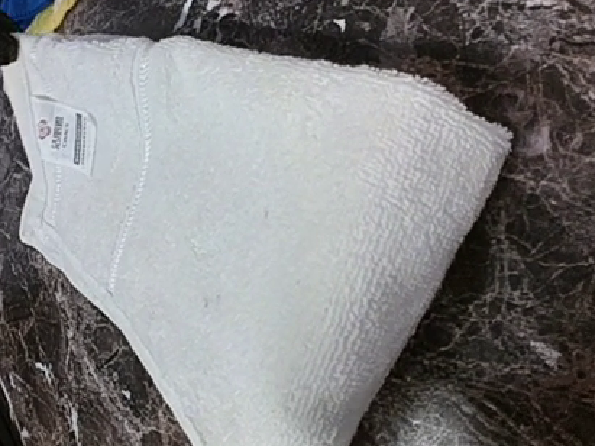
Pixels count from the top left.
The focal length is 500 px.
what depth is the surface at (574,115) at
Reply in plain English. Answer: Somewhere near 10.7 cm.
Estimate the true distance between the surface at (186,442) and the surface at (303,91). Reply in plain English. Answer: I get 14.4 cm.
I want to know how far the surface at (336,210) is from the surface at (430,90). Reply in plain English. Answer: approx 3.5 cm
